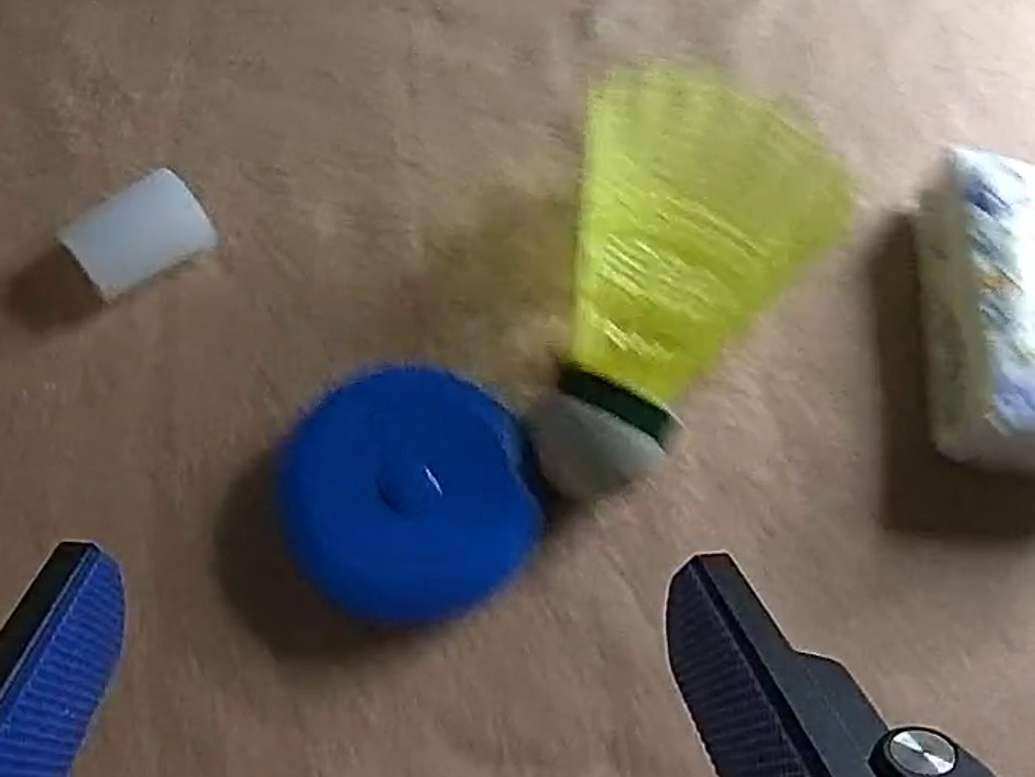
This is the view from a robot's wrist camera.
**Question:** Suppose the yellow shuttlecock gets carried past the small white cap at x=132, y=229 to its far side. Would it go left or right across the image?
**Answer:** left

**Question:** To put the yellow shuttlecock at the image centre by sliding the object itself, should it move left or right?
**Answer:** left

**Question:** If this photo were flipped left-to-right, would the blue disc appear to the right or left of the tissue pack?
**Answer:** right

**Question:** Which side of the blue disc, right or left in the image, would need padding to protect it from a sideways knock against the small white cap at x=132, y=229?
**Answer:** left

**Question:** A hand reaching in from which edge of the photo is less likely to knock the tissue pack, left or right?
**Answer:** left

